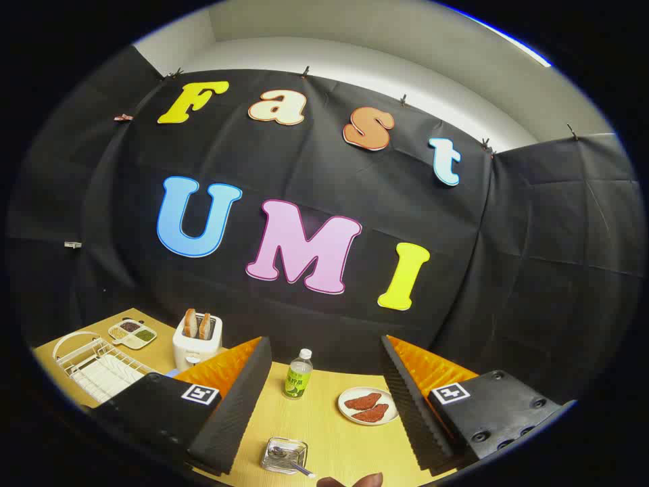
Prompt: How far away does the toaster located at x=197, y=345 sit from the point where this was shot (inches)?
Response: Roughly 16.1 inches from the viewpoint.

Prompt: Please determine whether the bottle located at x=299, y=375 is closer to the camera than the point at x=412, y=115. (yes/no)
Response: Yes

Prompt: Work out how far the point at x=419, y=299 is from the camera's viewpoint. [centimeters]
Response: The depth is 81.7 centimeters.

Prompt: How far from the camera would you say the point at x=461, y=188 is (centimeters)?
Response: It's roughly 86.2 centimeters from the lens.

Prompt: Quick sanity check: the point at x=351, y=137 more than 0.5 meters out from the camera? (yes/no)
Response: Yes

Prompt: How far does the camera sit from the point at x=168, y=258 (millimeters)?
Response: 665 millimeters, roughly.

